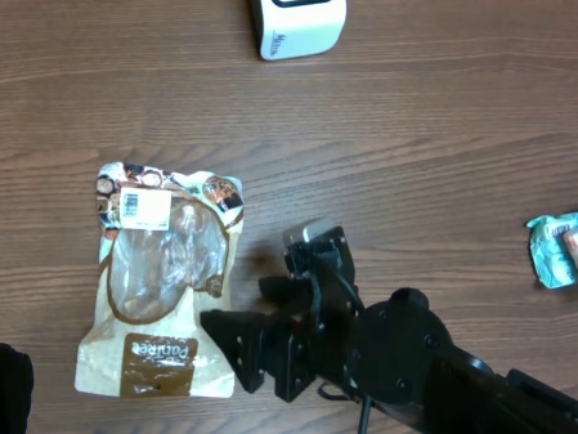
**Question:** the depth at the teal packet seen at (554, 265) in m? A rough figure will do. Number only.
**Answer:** 0.45

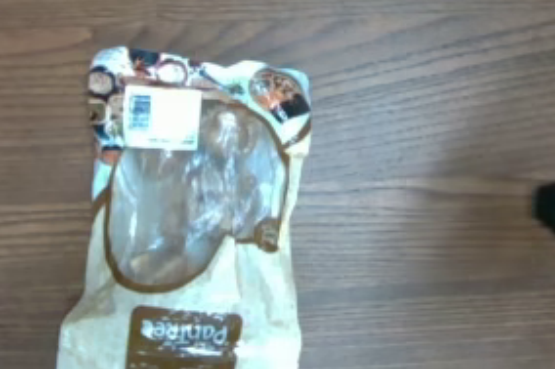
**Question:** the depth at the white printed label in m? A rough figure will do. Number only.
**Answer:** 0.41

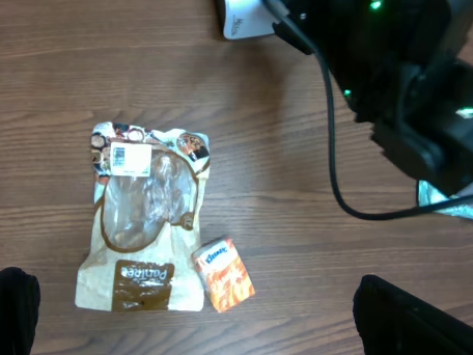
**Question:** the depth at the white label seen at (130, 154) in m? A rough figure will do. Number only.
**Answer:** 0.41

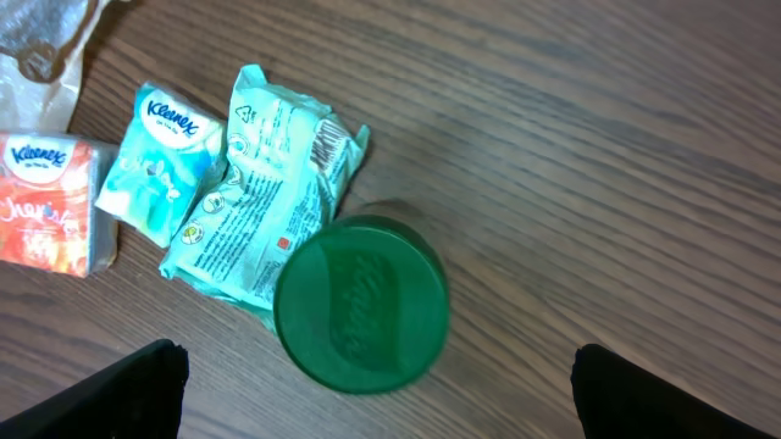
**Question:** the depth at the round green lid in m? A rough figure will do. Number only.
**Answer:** 0.14

